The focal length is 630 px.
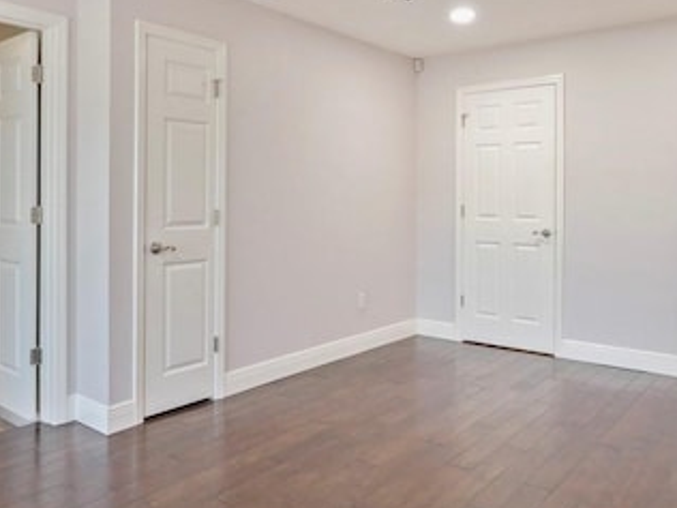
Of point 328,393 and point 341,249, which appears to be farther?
point 341,249

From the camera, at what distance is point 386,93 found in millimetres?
5241

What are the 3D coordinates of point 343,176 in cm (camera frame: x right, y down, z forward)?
(5, -62, 487)

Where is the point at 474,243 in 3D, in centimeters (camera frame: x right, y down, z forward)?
(116, -11, 534)

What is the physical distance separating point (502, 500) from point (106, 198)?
2.42 metres

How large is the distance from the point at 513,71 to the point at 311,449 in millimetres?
3369

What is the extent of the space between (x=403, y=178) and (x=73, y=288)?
2.96 metres

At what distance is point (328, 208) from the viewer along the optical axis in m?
4.76

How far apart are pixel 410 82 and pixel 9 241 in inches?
135

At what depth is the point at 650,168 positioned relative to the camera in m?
4.39

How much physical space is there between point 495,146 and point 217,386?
2877 mm

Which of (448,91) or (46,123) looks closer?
(46,123)

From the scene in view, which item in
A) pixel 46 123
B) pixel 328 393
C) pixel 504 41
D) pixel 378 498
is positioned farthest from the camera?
pixel 504 41

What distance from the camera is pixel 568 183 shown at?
476cm

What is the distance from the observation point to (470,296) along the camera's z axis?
17.7 ft

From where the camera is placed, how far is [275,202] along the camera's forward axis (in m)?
4.33

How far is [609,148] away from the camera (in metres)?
4.56

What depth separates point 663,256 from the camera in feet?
14.4

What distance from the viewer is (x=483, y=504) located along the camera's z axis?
2.66m

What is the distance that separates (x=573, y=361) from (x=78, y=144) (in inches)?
148

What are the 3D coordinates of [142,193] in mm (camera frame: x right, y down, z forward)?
(-1086, -348, 3517)

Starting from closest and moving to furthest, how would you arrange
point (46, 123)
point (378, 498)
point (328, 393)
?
point (378, 498) < point (46, 123) < point (328, 393)

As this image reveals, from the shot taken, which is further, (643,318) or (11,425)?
(643,318)
